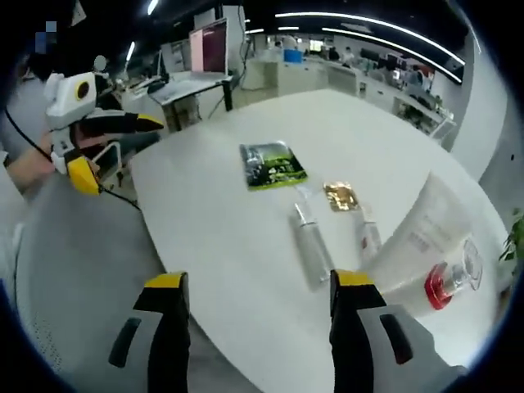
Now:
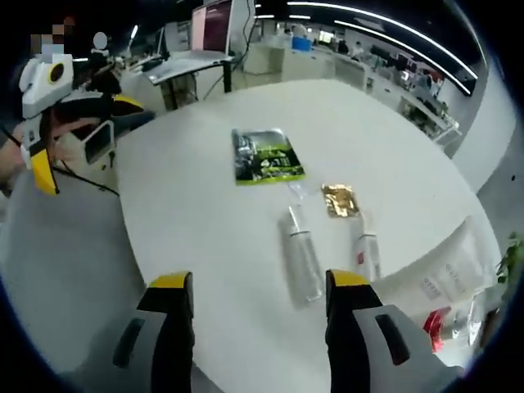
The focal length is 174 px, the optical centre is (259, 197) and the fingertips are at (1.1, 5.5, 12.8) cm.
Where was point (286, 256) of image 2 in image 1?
[298, 246]
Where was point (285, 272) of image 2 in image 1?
[298, 259]
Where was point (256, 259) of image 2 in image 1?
[272, 250]
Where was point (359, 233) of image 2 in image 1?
[360, 222]
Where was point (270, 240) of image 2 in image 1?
[282, 234]
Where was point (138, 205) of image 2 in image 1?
[158, 215]
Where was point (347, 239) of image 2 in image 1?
[350, 228]
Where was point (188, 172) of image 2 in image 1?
[204, 183]
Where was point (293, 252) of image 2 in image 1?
[303, 240]
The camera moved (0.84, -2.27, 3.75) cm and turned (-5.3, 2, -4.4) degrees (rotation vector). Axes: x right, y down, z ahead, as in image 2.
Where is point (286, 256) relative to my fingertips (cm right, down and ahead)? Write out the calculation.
In image 1: (298, 246)
Lens distortion: small
With the camera's turn undone = (298, 246) rotated by (5.3, -2, 4.4) degrees = (288, 231)
Disparity in y = 231 - 256 = -25 px
Pixels from centre = 231 - 197 = 34 px
Depth = (focal length * move down - pixels from centre * move ahead) / disparity = (174 * (-2.27) - 34 * 3.75) / (-25) = (-394.98 - 127.5) / (-25) = -522.48 / (-25) = 20.9 cm
Right of the camera ≈ 3.5 cm
Down from the camera ≈ 7.5 cm
From the fingertips = (right, down, depth) - fingertips = (3.5, 7.5, 20.9) - (1.1, 5.5, 12.8) = (2.4, 2.0, 8.1) cm
If I closed now, would that point be between the fingertips? no
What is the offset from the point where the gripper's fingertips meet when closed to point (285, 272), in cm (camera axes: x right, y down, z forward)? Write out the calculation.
In image 1: (298, 259)
Lens distortion: small
With the camera's turn undone = (298, 259) rotated by (5.3, -2, 4.4) degrees = (287, 244)
Disparity in y = 244 - 272 = -28 px
Pixels from centre = 244 - 197 = 47 px
Depth = (focal length * move down - pixels from centre * move ahead) / disparity = (174 * (-2.27) - 47 * 3.75) / (-28) = (-394.98 - 176.25) / (-28) = -571.23 / (-28) = 20.4 cm
Right of the camera ≈ 3.3 cm
Down from the camera ≈ 9.5 cm
From the fingertips = (right, down, depth) - fingertips = (3.3, 9.5, 20.4) - (1.1, 5.5, 12.8) = (2.2, 4.0, 7.6) cm
If I closed now, would that point be between the fingertips? no
